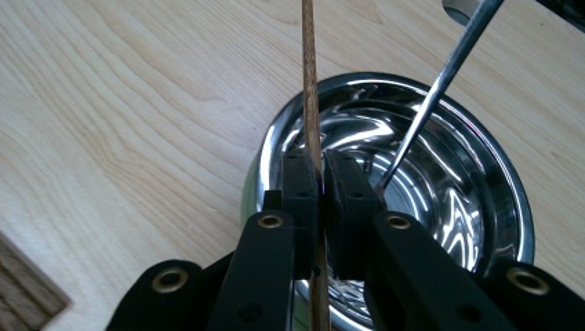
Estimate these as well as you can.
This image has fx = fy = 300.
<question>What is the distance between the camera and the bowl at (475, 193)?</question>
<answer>The bowl at (475, 193) appears at a camera distance of 16.6 cm.</answer>
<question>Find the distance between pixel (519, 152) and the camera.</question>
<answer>Looking through the camera, pixel (519, 152) is about 23.2 cm away.</answer>
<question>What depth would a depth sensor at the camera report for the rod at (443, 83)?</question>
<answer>The z-distance from the camera to the rod at (443, 83) is 16.5 cm.</answer>
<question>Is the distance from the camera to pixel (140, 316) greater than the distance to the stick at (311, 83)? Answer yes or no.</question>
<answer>no</answer>
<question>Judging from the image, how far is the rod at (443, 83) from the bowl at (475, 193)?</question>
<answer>The rod at (443, 83) and the bowl at (475, 193) are 6.4 cm apart.</answer>
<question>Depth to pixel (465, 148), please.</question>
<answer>Pixel (465, 148) lies at roughly 16.9 cm from the camera.</answer>
